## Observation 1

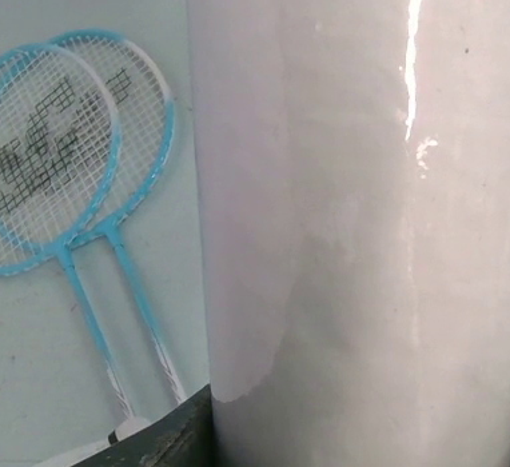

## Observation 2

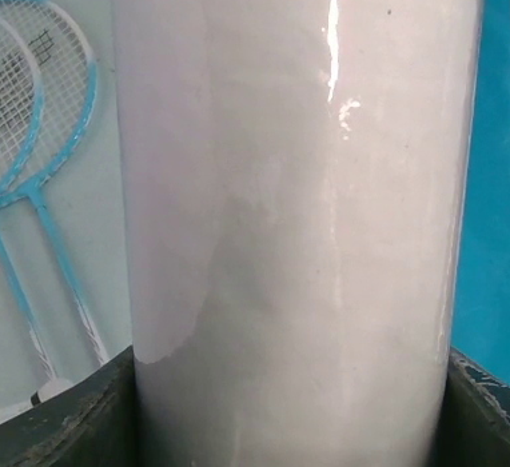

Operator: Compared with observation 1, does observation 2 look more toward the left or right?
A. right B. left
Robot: A.
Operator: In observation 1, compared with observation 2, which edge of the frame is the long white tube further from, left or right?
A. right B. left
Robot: B.
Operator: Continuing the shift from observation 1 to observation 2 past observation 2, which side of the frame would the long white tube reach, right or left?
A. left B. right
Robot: A.
